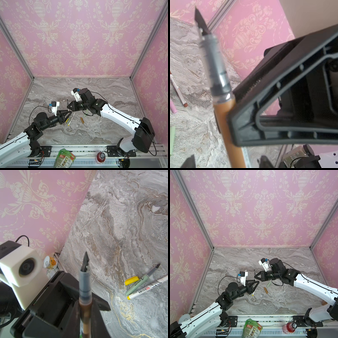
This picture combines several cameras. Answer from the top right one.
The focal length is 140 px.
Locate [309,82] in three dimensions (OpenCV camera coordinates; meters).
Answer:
(0.034, -0.001, 0.099)

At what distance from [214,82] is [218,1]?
0.828 meters

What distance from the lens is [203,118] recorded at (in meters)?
0.384

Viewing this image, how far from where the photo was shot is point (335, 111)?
0.309 ft

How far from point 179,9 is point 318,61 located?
723 millimetres

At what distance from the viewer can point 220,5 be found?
78.2 centimetres

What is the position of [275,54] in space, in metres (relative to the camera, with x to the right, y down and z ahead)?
(0.014, -0.020, 0.107)

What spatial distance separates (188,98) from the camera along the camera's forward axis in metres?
0.385

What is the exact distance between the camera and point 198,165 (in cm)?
29.5

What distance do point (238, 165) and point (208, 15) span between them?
849 millimetres

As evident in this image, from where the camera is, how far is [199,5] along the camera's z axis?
68.1cm

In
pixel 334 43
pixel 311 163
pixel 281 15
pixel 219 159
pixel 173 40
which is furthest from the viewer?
pixel 281 15

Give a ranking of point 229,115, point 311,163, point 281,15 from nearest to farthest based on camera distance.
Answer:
point 229,115 → point 311,163 → point 281,15

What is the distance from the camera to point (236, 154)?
7.2cm

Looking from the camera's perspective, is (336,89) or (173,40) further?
(173,40)

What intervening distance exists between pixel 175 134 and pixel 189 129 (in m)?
0.040

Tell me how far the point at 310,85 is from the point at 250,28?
750mm

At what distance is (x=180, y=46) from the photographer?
19.81 inches

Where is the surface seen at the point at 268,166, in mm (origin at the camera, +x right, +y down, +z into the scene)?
(7, 43, 84)

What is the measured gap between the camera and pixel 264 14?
757 mm

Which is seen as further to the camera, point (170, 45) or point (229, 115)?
point (170, 45)

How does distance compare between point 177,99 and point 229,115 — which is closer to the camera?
point 229,115

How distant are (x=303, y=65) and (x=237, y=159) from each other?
0.058m
